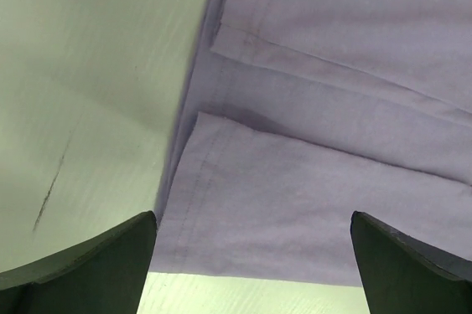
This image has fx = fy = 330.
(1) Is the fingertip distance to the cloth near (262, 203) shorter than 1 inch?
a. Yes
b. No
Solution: b. No
